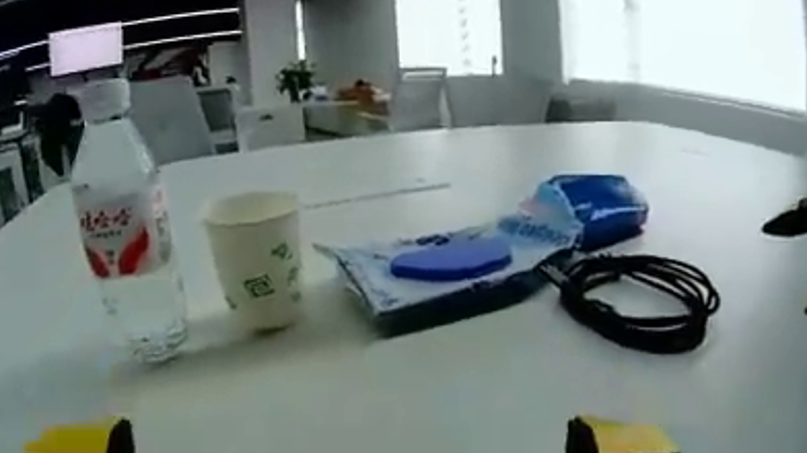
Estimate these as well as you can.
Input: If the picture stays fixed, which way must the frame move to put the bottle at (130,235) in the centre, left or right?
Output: left
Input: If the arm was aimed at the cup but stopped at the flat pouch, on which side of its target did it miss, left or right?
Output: right
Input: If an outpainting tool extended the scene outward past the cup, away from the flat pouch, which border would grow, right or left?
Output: left
